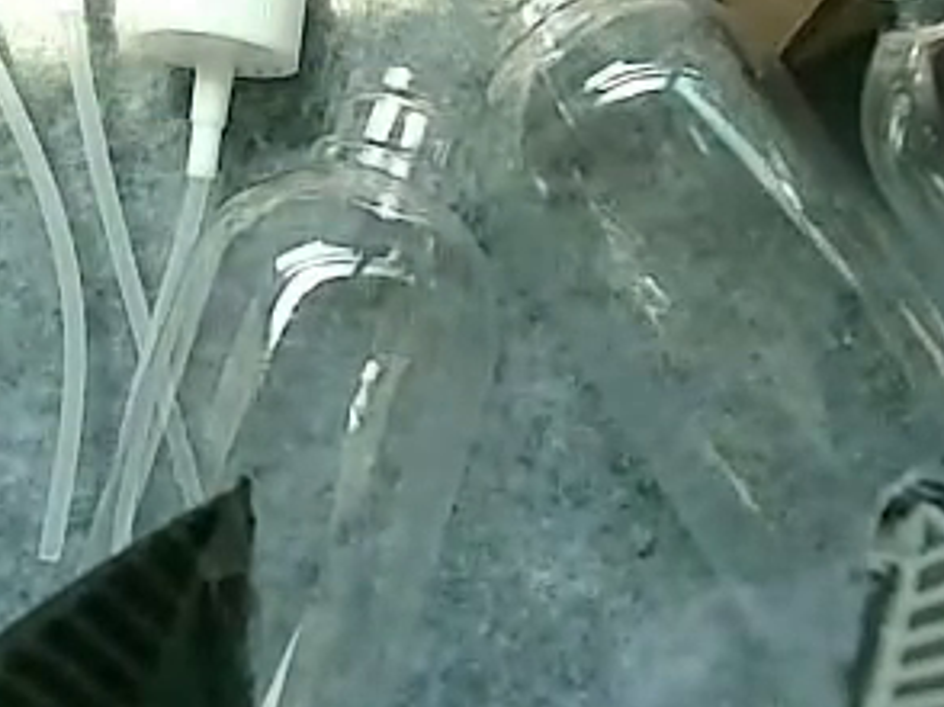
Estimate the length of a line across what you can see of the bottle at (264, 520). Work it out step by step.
Physical size ~ 4.7 cm
Edges: (110, 475), (433, 571)
Size in the image = sqrt((433 - 110)**2 + (571 - 475)**2) = 337 px
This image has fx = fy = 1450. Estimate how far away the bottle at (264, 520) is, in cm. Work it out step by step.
Depth = focal length * physical size / size in the image = 1450 * 4.7 / 337 = 20.2 cm
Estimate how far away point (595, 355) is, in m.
0.20
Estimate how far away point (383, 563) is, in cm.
20.2
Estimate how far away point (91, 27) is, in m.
0.22
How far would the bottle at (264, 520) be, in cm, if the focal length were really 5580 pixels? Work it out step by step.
Depth = focal length * physical size / size in the image = 5580 * 4.7 / 337 = 77.8 cm
